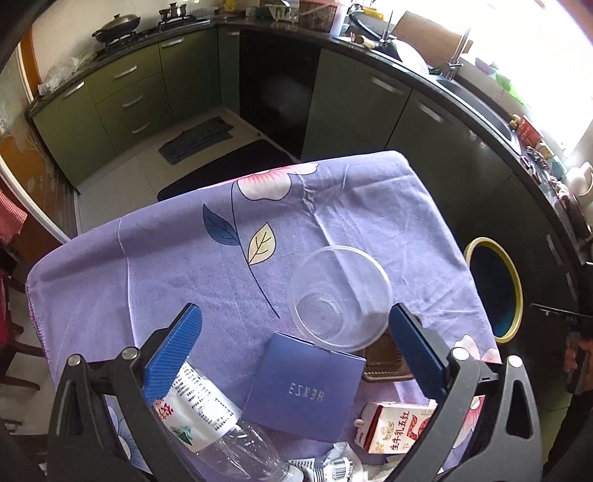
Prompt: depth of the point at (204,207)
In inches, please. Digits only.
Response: 9.4

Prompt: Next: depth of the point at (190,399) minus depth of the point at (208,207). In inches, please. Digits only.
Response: -4.6

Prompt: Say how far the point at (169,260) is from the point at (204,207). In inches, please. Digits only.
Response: 2.8

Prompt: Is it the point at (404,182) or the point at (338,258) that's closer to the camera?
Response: point at (338,258)

